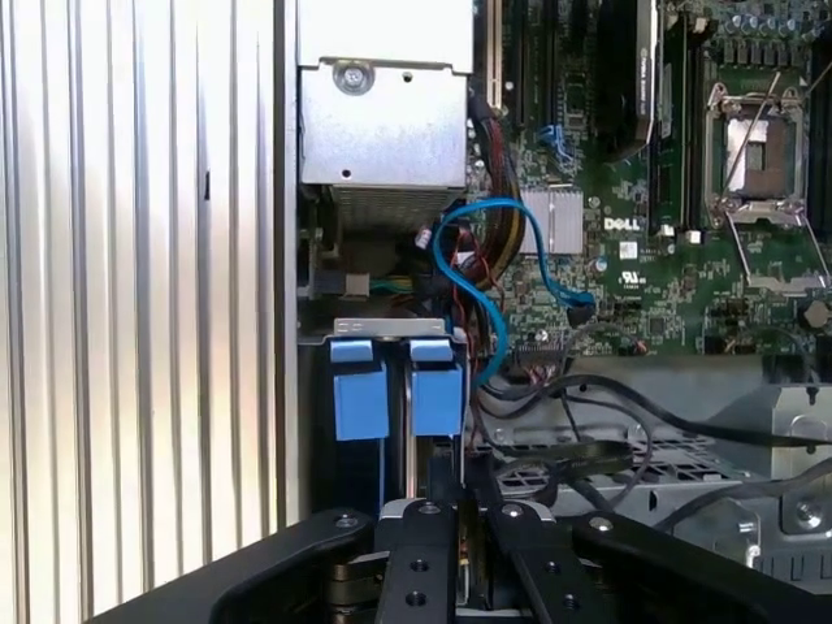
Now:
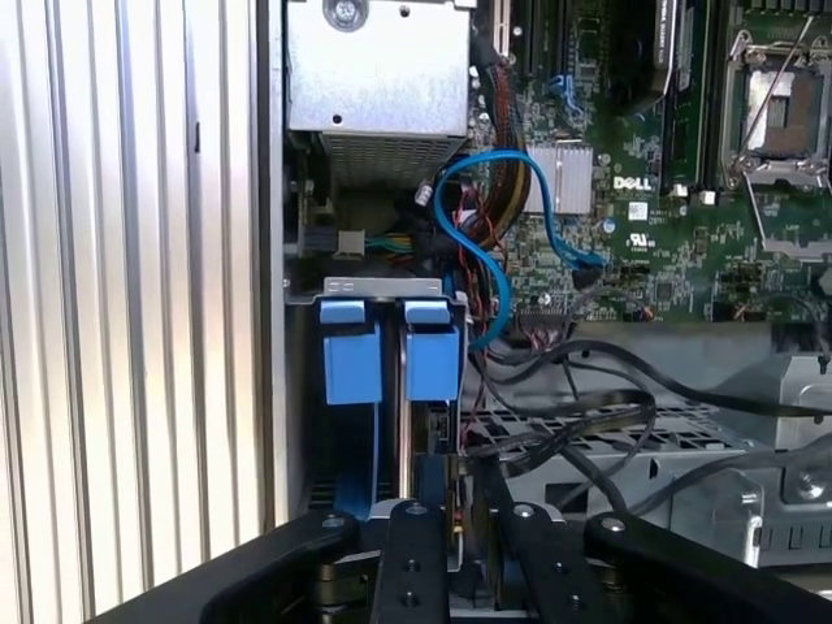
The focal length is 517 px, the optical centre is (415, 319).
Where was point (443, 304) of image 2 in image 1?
[446, 343]
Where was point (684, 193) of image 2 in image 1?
[671, 232]
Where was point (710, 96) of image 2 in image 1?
[691, 143]
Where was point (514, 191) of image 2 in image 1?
[509, 235]
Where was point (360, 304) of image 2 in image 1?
[368, 344]
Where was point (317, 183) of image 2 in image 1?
[326, 230]
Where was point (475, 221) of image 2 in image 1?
[473, 262]
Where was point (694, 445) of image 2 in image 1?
[692, 476]
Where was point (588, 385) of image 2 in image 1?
[586, 418]
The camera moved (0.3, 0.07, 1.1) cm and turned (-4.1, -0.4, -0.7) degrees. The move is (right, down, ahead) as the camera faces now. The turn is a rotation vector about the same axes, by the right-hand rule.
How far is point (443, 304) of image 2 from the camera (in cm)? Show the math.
In image 1: (446, 343)
Lens distortion: small
With the camera's turn undone = (446, 343) rotated by (4.1, 0.4, 0.7) degrees = (450, 306)
Shift in x = 450 − 443 = 7 px, too small to triangulate
Estimated depth ≈ 19.4 cm
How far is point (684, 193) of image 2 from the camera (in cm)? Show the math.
In image 1: (671, 232)
Lens distortion: small
With the camera's turn undone = (671, 232) rotated by (4.1, 0.4, 0.7) degrees = (681, 196)
Shift in x = 681 − 684 = -3 px, too small to triangulate
Estimated depth ≈ 32.4 cm
